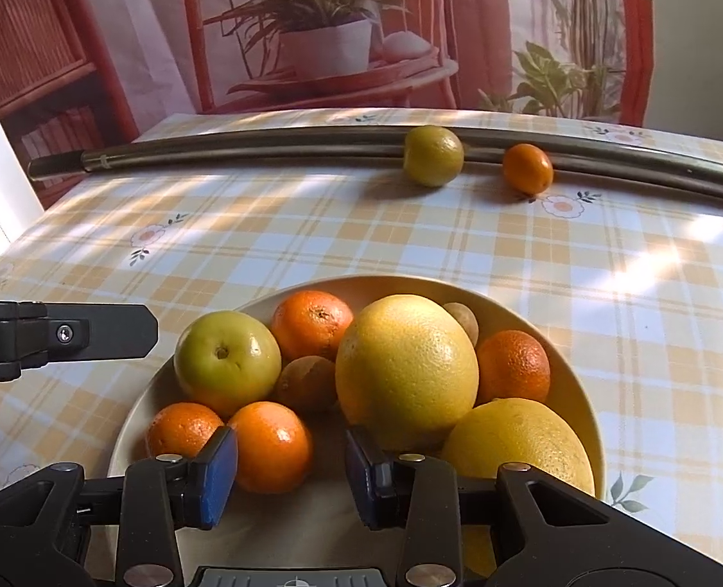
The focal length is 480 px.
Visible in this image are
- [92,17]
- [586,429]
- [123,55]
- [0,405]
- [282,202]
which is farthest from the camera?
[123,55]

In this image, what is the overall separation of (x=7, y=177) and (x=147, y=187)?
94.8 cm

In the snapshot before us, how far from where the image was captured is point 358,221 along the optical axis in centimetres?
33.8

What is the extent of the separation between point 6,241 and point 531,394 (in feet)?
4.537

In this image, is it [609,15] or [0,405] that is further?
[609,15]

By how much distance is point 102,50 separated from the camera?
56.3 cm

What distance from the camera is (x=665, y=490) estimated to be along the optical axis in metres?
0.164

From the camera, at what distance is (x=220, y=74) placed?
2.164 ft

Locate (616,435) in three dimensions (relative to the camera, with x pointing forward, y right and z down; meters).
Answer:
(0.190, 0.118, 0.061)

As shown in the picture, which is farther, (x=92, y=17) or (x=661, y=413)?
(x=92, y=17)

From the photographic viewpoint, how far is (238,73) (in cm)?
66.5

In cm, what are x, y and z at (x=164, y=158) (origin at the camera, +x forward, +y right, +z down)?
(46.6, -20.5, -14.6)

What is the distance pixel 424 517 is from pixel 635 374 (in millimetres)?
189

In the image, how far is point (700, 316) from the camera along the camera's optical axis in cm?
23.1

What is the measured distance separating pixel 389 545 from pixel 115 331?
0.128 metres

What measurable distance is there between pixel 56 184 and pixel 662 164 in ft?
2.392

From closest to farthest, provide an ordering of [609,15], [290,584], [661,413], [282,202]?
[290,584], [661,413], [282,202], [609,15]

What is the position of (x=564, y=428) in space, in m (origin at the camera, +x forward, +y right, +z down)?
(0.143, 0.068, 0.042)

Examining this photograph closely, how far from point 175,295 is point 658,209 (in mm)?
358

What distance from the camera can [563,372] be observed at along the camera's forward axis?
0.616ft

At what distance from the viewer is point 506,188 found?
0.350m

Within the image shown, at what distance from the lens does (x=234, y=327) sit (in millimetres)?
202

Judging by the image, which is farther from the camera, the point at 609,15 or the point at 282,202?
the point at 609,15
